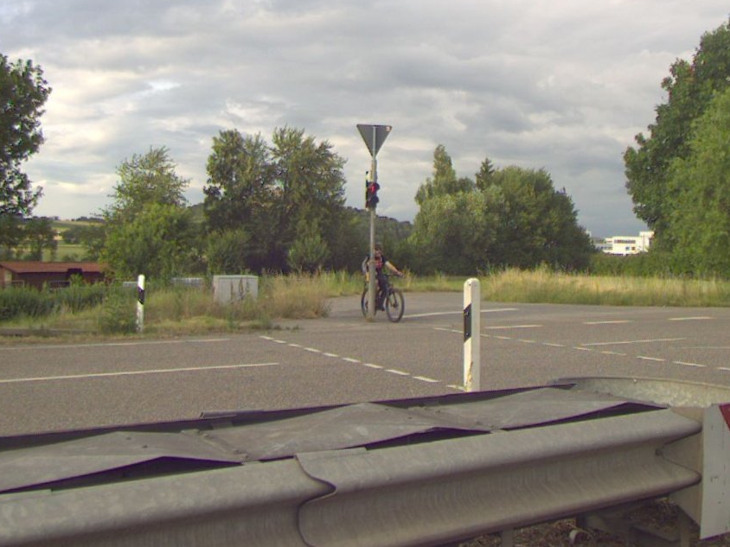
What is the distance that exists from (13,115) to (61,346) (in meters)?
7.13

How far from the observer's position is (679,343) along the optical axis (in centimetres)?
1332

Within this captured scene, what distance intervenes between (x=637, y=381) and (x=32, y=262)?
56058 millimetres

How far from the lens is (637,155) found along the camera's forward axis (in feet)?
134

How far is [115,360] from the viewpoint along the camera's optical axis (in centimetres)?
1058

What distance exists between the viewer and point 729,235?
111 ft

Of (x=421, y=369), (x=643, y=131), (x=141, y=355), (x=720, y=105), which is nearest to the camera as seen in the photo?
(x=421, y=369)

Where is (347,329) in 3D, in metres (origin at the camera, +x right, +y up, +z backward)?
(-0.34, -0.96, -15.37)

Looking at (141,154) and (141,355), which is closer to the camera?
(141,355)

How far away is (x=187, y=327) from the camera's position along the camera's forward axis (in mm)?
15142

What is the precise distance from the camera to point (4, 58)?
1538 cm

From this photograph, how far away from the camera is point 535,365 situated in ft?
35.5

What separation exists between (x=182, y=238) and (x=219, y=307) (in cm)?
3008

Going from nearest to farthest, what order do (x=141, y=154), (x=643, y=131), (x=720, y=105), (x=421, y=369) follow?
(x=421, y=369)
(x=720, y=105)
(x=643, y=131)
(x=141, y=154)

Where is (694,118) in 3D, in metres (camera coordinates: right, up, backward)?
(12.54, 5.73, -33.22)

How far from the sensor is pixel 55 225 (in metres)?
67.3

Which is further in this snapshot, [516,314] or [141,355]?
[516,314]

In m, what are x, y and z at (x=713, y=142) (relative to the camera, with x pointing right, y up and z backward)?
(13.06, 4.80, -32.89)

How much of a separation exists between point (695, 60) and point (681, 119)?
10.4ft

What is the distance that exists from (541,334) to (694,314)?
22.2 feet

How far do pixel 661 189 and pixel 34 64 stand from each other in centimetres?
2950

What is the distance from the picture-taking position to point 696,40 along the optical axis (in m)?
39.5
